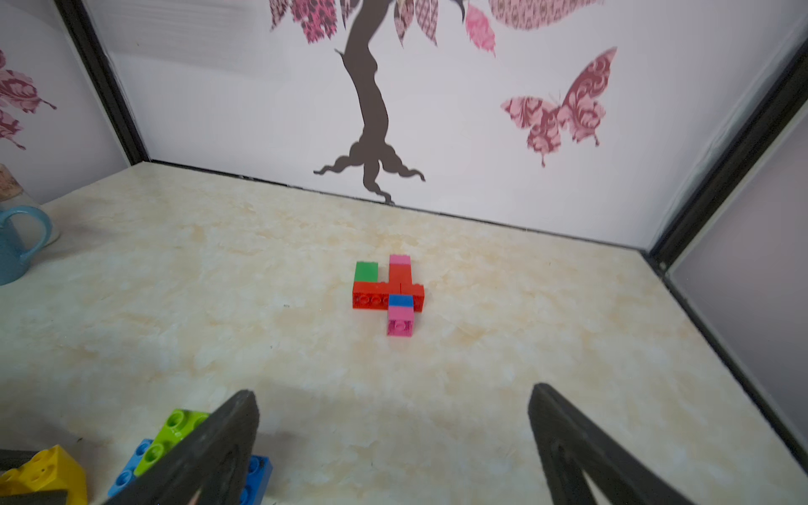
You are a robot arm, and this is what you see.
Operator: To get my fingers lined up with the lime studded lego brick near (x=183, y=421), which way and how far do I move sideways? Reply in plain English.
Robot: 12.6 cm left or so.
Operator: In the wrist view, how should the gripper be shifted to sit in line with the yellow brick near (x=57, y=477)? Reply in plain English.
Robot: Just 24.4 cm left and 14.6 cm down.
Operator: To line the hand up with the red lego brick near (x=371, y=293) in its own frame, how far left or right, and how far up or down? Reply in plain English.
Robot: To center the red lego brick near (x=371, y=293) on the tool axis, the gripper moves 3.2 cm left and 13.4 cm down.
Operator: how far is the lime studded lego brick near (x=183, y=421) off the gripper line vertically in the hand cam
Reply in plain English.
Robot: The lime studded lego brick near (x=183, y=421) is 7.7 cm down.
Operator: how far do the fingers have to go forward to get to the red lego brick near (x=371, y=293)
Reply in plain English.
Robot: About 24.3 cm.
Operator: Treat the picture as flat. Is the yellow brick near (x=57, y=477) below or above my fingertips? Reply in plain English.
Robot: The yellow brick near (x=57, y=477) appears below the fingertips in the picture.
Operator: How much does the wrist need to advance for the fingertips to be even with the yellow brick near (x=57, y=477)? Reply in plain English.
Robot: 4.8 cm in the pointing direction.
